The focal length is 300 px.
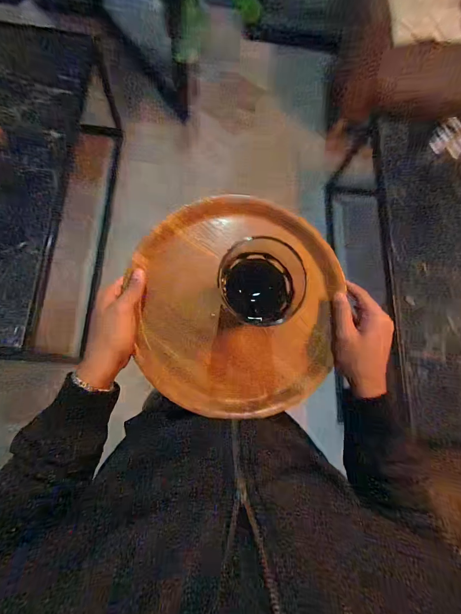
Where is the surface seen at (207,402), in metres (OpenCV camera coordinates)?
(-0.030, 0.124, 0.392)

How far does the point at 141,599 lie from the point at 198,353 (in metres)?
0.267

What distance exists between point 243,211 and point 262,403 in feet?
0.870

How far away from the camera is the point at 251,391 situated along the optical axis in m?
0.403

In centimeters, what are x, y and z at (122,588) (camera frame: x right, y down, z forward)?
(-11.3, 29.6, 31.8)

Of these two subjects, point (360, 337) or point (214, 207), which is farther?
point (214, 207)

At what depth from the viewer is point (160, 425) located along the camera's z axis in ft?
1.336

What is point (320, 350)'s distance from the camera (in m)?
0.413

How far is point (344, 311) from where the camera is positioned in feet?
1.285

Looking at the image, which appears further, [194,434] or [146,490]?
[194,434]

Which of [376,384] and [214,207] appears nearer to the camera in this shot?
[376,384]

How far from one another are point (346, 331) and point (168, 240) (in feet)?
0.864

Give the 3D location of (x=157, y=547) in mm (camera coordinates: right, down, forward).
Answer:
(-84, 278, 350)

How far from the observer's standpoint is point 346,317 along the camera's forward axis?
15.34 inches

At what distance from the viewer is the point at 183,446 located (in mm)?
408

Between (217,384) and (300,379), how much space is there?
0.363 feet

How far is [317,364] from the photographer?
1.336 ft

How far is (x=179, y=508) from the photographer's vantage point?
376mm

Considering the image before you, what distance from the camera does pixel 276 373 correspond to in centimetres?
40.5

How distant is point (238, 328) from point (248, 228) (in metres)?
0.144

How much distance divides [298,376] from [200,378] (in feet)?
0.427
